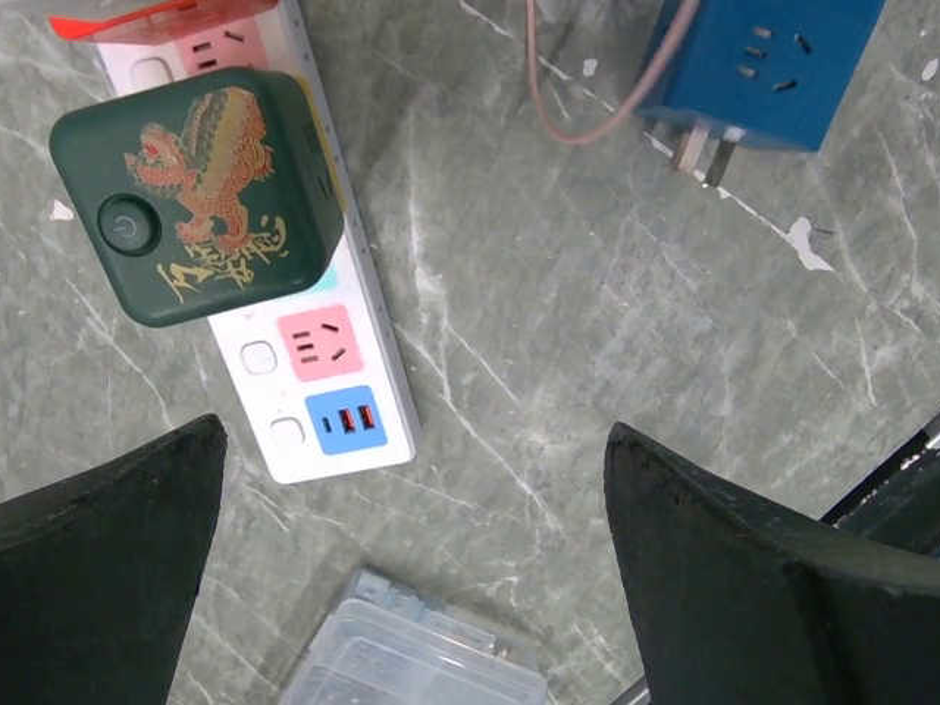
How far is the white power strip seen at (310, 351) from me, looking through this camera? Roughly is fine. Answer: I'd say 30 centimetres.
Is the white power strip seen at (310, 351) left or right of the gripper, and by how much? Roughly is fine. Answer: It comes to 6 centimetres to the left.
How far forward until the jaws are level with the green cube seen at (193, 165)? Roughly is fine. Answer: Still 5 centimetres.
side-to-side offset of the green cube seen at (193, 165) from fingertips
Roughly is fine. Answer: 5 centimetres to the left to line up with the green cube seen at (193, 165).
